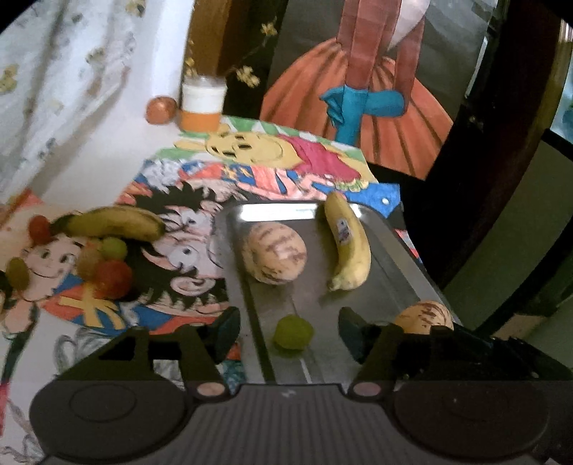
What distance separates the metal tray at (394, 247) from the green grape at (294, 332)?
[1] 75 cm
[2] 8 cm
[3] 36 cm
[4] 18 cm
Answer:
4
how wide would u say the green grape at (294, 332) is
Roughly is fine.
Answer:
3 cm.
Work out how far the metal tray at (394, 247) is from the camera's viewpoint.
[1] 6 cm
[2] 13 cm
[3] 64 cm
[4] 29 cm
Answer:
4
Estimate the distance from the camera to the green grape at (294, 332).
[1] 2 cm
[2] 8 cm
[3] 4 cm
[4] 18 cm
Answer:
4
